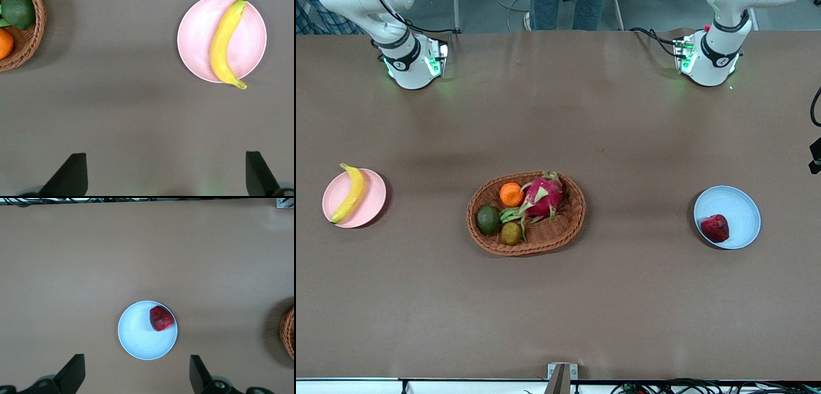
Centering the claw on the banana at (224, 44) means moving it 10 centimetres to the right and 4 centimetres up.
The approach depth from the fingertips to the banana at (224, 44) is about 44 centimetres.
